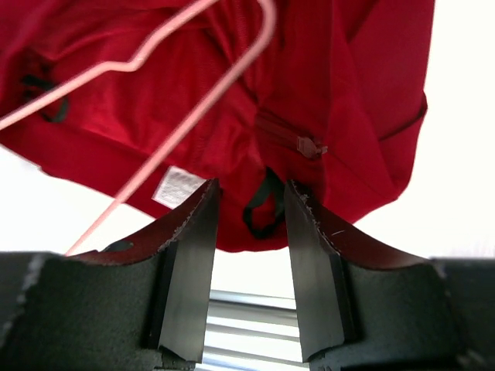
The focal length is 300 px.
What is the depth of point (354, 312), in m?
0.061
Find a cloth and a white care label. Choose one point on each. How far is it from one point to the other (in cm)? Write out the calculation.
Cloth: pixel (334, 86), depth ≈ 17.2 cm
White care label: pixel (179, 183), depth ≈ 23.8 cm
Gap in the image plane ≈ 11.7 cm
Depth gap = 23.8 - 17.2 = 6.6 cm
Straight-line distance = √(gap in the image plane² + depth gap²) = √(11.7² + 6.6²) = 13.4 cm
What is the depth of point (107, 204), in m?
0.307
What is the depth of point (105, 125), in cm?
22.7
